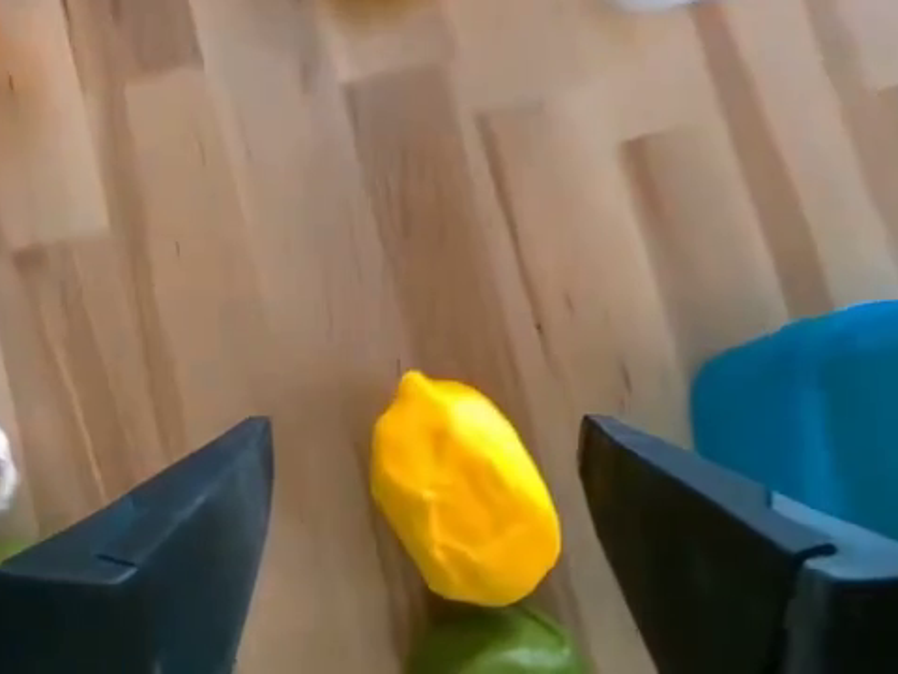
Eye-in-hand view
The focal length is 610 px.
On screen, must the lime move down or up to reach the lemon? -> up
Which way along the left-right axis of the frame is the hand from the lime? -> left
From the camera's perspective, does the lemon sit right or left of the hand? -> right
